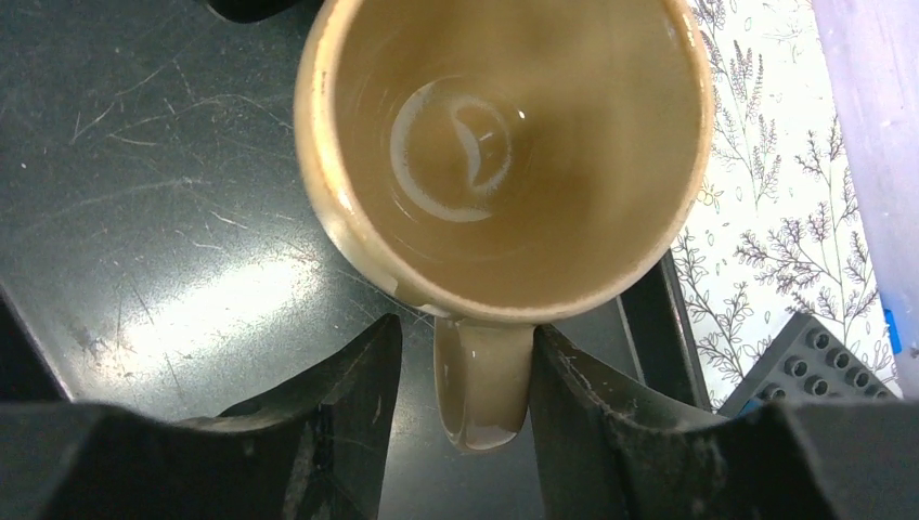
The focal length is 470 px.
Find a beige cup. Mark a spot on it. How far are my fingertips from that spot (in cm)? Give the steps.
Where the fingertips would meet: at (461, 323), depth: about 14.9 cm
Beige cup: at (502, 118), depth: about 15.8 cm
Ahead = object depth - fingertip depth = 15.8 - 14.9 = 0.9 cm
Right of the fingertips: about 1.4 cm
Down from the fingertips: about -6.8 cm
Distance = sqrt(ahead^2 + right^2 + down^2) = sqrt(0.9^2 + 1.4^2 + (-6.8)^2) = 7.0 cm
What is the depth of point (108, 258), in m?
0.164
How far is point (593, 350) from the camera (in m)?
0.204
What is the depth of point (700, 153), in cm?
10.0
